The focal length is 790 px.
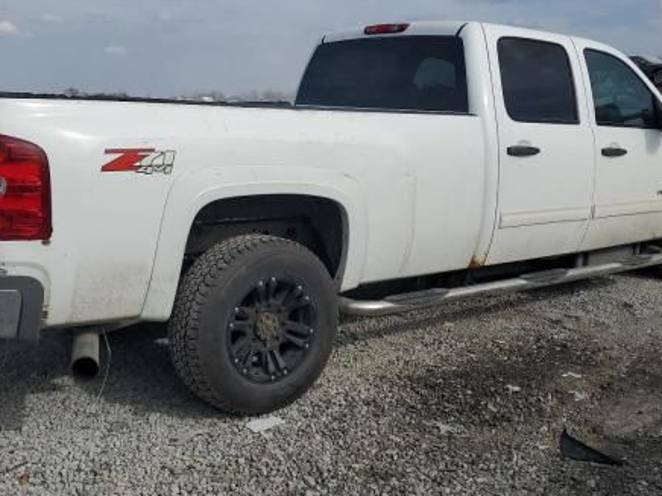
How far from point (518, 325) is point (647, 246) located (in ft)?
5.37

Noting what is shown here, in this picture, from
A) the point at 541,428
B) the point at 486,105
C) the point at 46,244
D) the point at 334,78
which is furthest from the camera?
the point at 334,78

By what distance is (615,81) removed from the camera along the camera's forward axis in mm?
5501

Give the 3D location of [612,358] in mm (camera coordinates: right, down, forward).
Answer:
(1690, 664, 4791)

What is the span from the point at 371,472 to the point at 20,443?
1.53 m

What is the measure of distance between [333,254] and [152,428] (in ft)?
4.07

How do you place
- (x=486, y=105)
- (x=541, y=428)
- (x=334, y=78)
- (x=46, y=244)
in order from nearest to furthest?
(x=46, y=244) → (x=541, y=428) → (x=486, y=105) → (x=334, y=78)

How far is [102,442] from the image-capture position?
11.4ft

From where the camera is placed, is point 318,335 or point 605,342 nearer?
point 318,335

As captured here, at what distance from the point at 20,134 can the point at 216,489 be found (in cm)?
154

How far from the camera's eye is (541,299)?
6.07 metres

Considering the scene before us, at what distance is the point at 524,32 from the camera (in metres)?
4.90

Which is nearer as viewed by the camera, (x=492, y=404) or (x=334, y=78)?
(x=492, y=404)

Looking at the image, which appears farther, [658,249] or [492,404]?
[658,249]

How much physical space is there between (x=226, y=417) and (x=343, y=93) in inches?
96.9

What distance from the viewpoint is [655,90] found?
226 inches

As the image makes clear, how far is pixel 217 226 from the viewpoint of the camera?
3.79 m

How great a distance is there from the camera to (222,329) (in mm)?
3470

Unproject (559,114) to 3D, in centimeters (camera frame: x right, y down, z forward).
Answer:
(143, -84, 495)

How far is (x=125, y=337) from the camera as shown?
4.75m

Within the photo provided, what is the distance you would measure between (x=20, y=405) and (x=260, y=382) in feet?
3.96

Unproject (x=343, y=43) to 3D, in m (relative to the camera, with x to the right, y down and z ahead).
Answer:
(0.09, -1.40, 5.38)

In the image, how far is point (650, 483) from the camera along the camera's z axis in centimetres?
324
